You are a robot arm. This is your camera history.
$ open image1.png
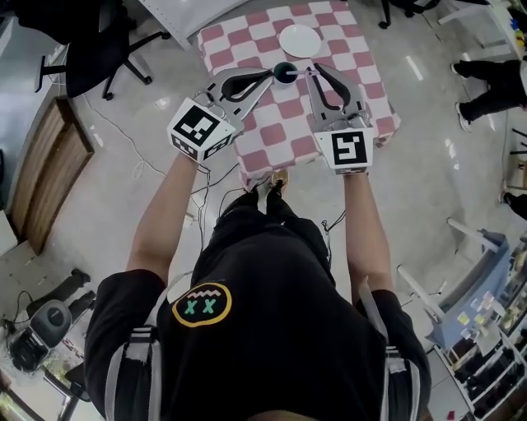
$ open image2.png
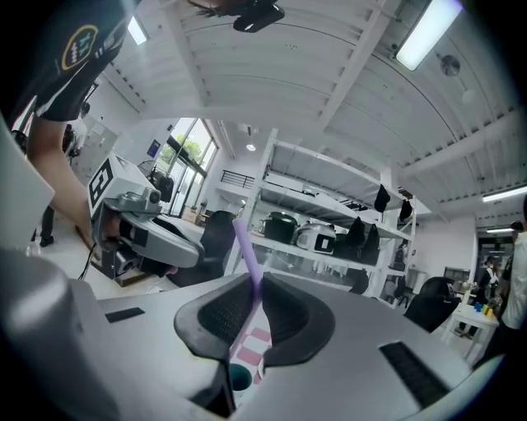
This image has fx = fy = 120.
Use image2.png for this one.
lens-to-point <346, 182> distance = 1.26 m
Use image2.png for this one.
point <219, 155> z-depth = 6.47 m
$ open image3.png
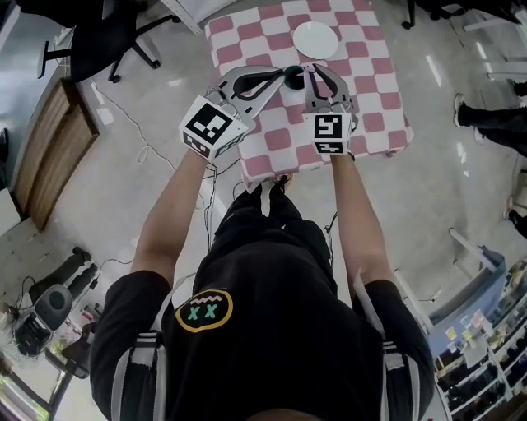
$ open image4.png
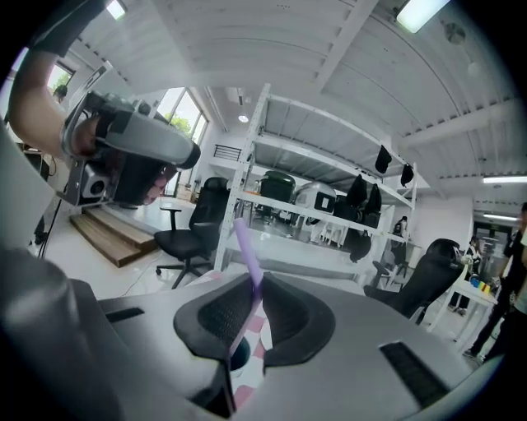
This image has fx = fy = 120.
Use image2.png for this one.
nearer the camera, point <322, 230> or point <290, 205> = point <322, 230>
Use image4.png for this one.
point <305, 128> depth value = 1.11 m
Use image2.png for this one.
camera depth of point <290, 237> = 1.07 m
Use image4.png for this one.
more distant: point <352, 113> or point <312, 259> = point <352, 113>
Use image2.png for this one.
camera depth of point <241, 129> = 5.12 m
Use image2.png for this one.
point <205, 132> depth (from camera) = 4.94 m
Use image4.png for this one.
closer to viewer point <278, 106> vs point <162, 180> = point <162, 180>
